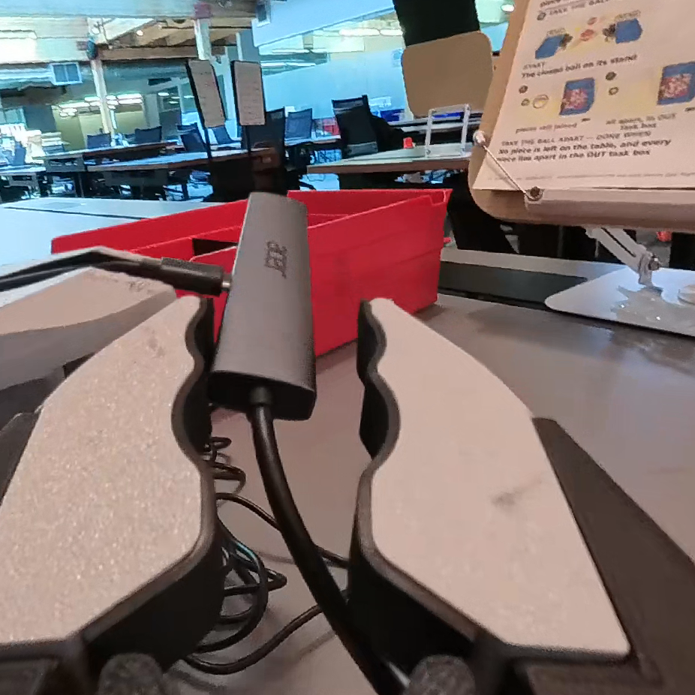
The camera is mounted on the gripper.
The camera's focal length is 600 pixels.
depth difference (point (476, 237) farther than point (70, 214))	130.1 cm
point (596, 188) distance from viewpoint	42.5 cm
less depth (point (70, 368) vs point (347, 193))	Point (70, 368)
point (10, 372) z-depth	12.2 cm
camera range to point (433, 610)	6.8 cm
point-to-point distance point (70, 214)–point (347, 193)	83.6 cm
